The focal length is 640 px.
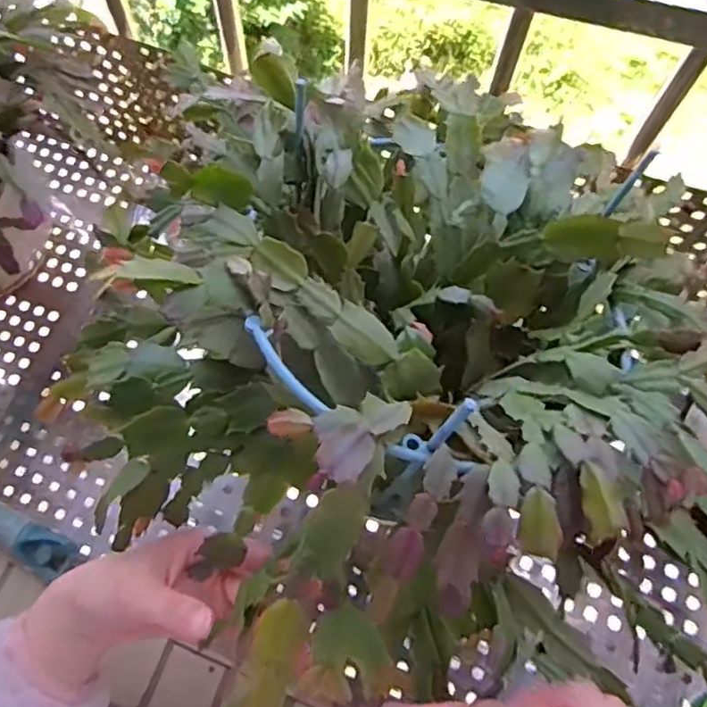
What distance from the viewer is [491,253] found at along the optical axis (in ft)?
1.145

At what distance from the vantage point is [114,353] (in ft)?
1.179

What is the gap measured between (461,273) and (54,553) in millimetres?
400

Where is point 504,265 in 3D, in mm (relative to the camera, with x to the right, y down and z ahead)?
(84, -51, 366)

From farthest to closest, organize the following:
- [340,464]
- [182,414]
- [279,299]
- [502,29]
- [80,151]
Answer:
[80,151], [502,29], [182,414], [279,299], [340,464]

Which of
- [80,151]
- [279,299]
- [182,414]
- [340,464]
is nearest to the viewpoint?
[340,464]

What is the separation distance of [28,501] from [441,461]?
1.422 ft

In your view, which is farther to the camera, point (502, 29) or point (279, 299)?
point (502, 29)

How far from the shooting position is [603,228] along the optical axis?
13.01 inches

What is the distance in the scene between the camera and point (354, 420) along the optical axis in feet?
0.873

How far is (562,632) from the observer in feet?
1.163

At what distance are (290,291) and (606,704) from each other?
0.234m

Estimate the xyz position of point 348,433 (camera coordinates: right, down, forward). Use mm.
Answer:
(-3, 31, 264)

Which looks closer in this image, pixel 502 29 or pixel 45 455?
pixel 502 29

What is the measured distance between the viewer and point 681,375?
31.0 centimetres

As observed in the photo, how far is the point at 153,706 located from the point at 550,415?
1.290 feet

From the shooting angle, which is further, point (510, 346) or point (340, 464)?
point (510, 346)

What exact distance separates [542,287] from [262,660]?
0.780ft

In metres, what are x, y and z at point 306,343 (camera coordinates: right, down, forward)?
(-0.024, -0.006, 0.315)

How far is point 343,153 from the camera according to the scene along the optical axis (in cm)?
33.6

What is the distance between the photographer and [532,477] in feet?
0.897

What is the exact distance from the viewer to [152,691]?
0.503 metres

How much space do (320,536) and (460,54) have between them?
0.353 m
